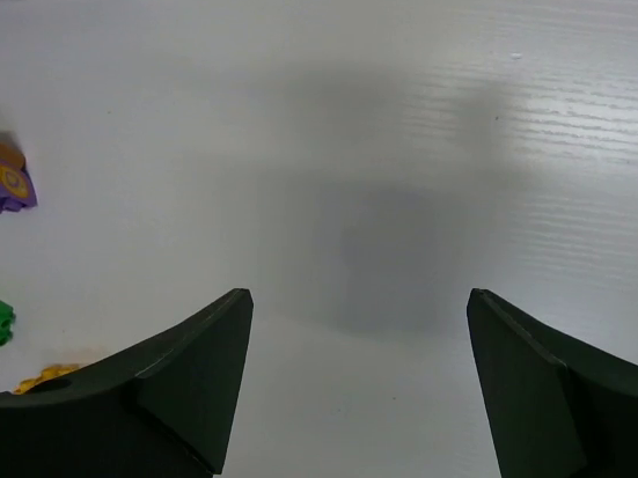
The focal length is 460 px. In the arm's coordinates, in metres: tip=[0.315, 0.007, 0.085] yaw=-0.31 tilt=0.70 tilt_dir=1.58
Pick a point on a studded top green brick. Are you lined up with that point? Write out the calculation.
Studded top green brick: pixel (0, 311)
Spot straight below the gripper: (407, 239)
Error right in the image: about -0.288 m
Error up in the image: about -0.065 m
Image right, in the arm's axes = (cos(yaw), sin(yaw)) = (cos(-0.31), sin(-0.31)) = (0.952, -0.305)
Image up, in the arm's axes = (-sin(yaw), cos(yaw)) = (0.305, 0.952)
Move = error right * image right + error up * image up = -0.288 * (0.952, -0.305) + (-0.065) * (0.305, 0.952) = (-0.294, 0.026) m
Goal = tip + move = (0.315, 0.007) + (-0.294, 0.026) = (0.021, 0.033) m
Distance to move = sqrt((-0.294)^2 + 0.026^2) = 0.295 m
Lined up (within 0.02 m)? 0.295 >= 0.02, so no
